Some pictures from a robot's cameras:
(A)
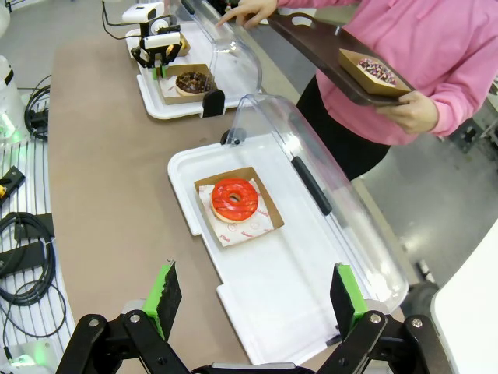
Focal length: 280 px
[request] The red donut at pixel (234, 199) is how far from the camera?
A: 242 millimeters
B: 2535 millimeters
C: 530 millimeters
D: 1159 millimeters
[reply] C: 530 millimeters
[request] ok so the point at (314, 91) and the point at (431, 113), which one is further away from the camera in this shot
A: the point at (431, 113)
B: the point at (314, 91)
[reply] B: the point at (314, 91)
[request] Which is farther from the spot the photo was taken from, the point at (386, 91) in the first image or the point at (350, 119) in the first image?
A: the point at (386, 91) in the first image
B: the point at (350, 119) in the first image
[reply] B: the point at (350, 119) in the first image
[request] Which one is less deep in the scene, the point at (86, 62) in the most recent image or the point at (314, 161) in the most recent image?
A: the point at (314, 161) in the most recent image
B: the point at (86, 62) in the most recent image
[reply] A: the point at (314, 161) in the most recent image
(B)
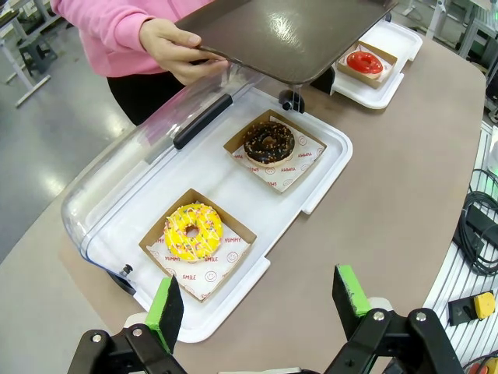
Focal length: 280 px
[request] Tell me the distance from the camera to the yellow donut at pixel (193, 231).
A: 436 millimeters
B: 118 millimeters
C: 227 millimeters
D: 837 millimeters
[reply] A: 436 millimeters
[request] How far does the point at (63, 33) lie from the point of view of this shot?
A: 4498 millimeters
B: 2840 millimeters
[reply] B: 2840 millimeters
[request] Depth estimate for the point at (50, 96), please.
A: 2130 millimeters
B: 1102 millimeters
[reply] A: 2130 millimeters
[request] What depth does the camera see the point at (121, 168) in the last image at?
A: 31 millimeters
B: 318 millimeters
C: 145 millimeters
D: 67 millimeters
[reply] B: 318 millimeters
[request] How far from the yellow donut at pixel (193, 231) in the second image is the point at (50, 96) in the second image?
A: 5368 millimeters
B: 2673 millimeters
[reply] B: 2673 millimeters
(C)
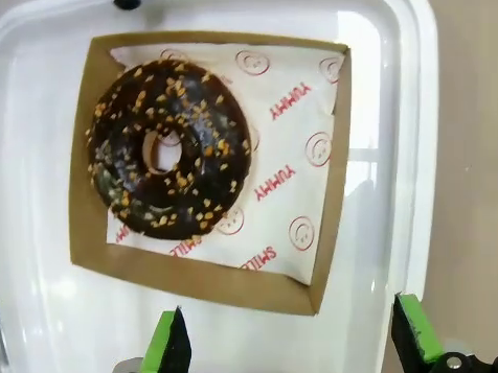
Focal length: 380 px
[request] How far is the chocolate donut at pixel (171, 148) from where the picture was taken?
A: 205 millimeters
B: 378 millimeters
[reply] A: 205 millimeters
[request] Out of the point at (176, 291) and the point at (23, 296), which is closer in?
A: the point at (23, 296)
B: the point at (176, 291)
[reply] B: the point at (176, 291)
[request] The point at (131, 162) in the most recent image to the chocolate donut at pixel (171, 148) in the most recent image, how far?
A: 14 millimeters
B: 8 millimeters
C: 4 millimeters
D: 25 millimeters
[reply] D: 25 millimeters
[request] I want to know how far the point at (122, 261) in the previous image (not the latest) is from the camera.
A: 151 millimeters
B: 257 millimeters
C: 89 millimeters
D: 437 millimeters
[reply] D: 437 millimeters
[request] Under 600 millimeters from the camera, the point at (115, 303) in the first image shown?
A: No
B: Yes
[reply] B: Yes
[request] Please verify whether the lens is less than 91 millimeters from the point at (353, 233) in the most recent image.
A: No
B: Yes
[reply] A: No
